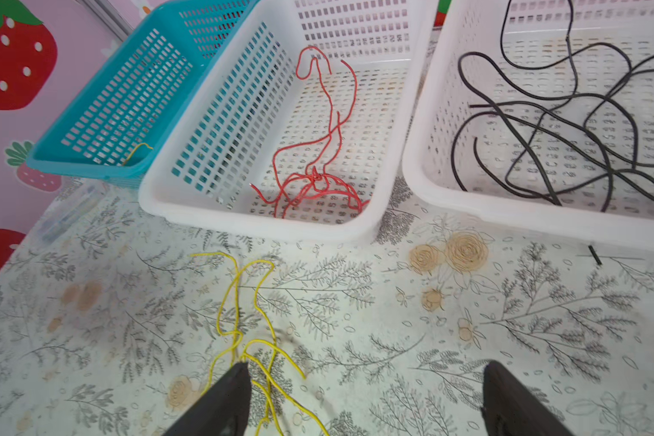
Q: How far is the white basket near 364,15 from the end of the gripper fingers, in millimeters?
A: Approx. 430 millimeters
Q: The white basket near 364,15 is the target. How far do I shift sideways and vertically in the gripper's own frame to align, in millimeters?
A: Right 3 millimeters; up 140 millimeters
